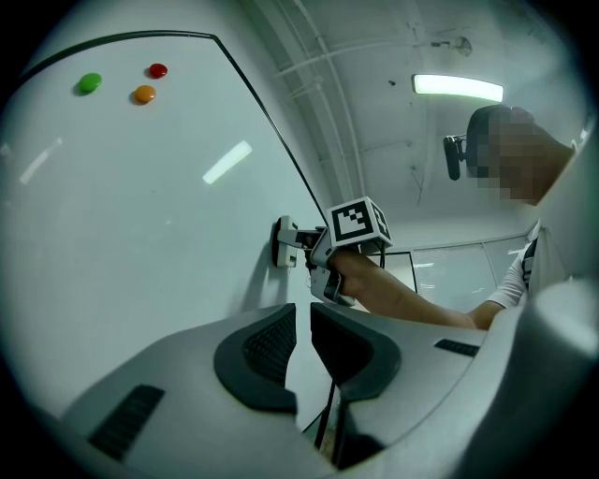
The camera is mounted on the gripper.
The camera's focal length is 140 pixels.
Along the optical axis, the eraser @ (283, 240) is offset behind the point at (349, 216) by 0.08 m.
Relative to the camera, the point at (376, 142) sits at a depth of 1.74 m.
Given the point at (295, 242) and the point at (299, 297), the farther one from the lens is the point at (299, 297).
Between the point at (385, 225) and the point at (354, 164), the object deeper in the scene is the point at (354, 164).
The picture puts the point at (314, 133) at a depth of 1.77 m.
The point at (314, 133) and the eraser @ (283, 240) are 2.15 m apart.
